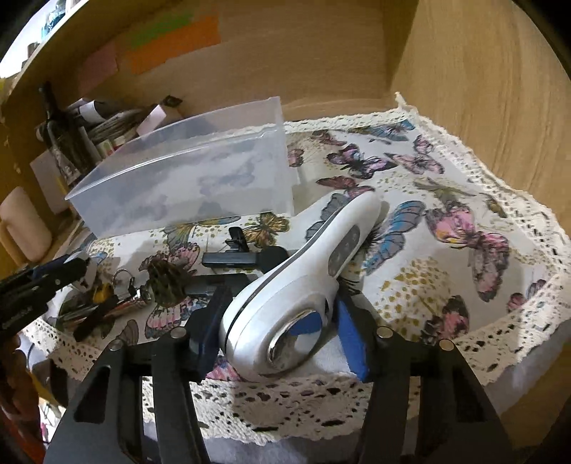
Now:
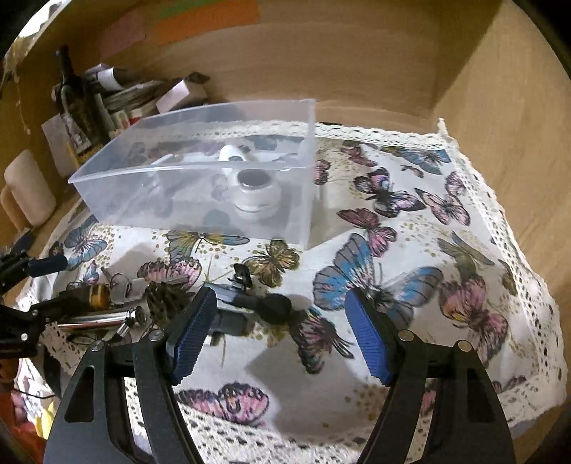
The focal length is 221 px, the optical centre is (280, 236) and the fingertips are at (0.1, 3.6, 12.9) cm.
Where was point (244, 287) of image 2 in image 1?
[241, 247]
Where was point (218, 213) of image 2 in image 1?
[209, 204]
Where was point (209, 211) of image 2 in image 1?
[200, 205]
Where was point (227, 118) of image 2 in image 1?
[204, 131]
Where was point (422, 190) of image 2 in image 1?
[391, 153]
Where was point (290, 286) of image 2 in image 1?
[284, 244]
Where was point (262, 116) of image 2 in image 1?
[235, 124]
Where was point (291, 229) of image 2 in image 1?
[277, 202]
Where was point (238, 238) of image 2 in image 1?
[230, 218]
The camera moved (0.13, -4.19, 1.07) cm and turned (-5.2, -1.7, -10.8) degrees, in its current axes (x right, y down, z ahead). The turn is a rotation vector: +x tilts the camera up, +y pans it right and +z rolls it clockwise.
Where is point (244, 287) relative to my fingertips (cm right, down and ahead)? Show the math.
Same point in image 1: (241, 247)
Lens distortion: small
With the camera's turn undone = (241, 247) rotated by (5.2, 1.7, 10.8) degrees = (248, 220)
Parallax in y = 220 − 287 = -67 px
Pixels from centre = 220 − 236 = -16 px
Depth = (focal length × move down − pixels from centre × move ahead) / parallax = (221 × (-4.19) − (-16) × 1.07) / (-67) = (-925.99 − (-17.12)) / (-67) = -908.87 / (-67) = 13.6 cm
Right of the camera = (x − centre x) × depth / focal length = (244 − 280) × 13.6 / 221 = -2.2 cm
Down from the camera = (y − centre y) × depth / focal length = (287 − 236) × 13.6 / 221 = 3.1 cm
Offset = (right, down, depth) − fingertips = (-2.2, 3.1, 13.6) − (0.1, 3.6, 12.9) = (-2.3, -0.5, 0.7) cm
Is that point where the fingertips would close? maybe
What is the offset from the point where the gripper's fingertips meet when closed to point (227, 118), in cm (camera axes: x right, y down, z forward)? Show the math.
Same point in image 1: (204, 131)
Lens distortion: too large to triangulate
Depth by eye ≈ 24.7 cm
Right of the camera ≈ -6.8 cm
Down from the camera ≈ -15.1 cm
Offset = (right, down, depth) − fingertips = (-6.8, -15.1, 24.7) − (0.1, 3.6, 12.9) = (-6.9, -18.7, 11.8) cm
Is that point where the fingertips would close? no
